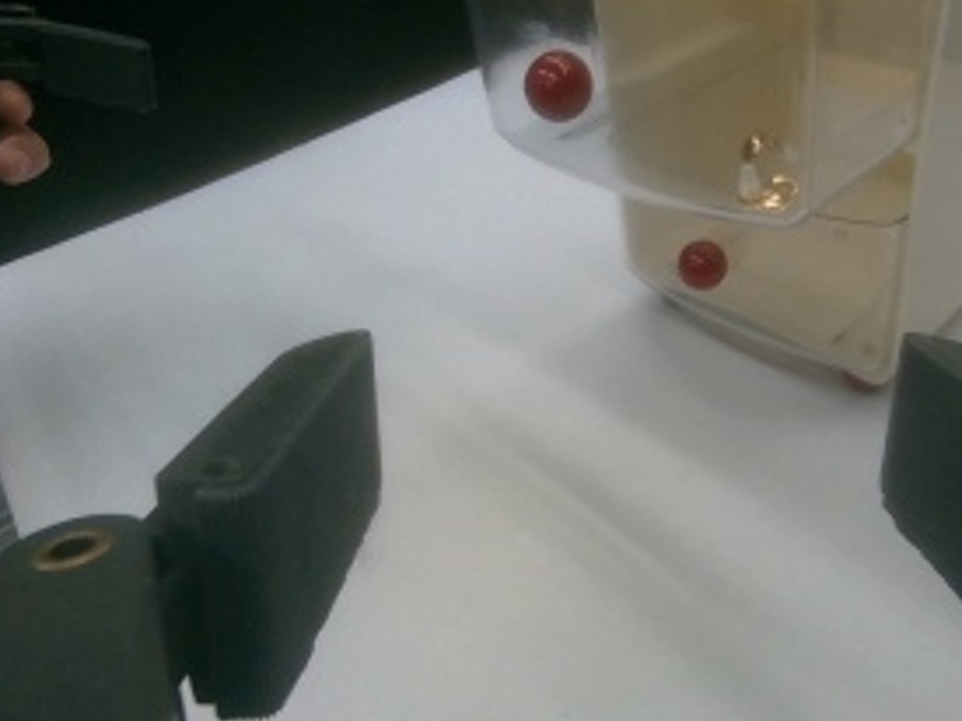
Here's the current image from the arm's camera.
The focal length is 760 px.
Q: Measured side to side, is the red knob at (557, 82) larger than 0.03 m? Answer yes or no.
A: no
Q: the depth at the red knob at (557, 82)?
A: 18.6 cm
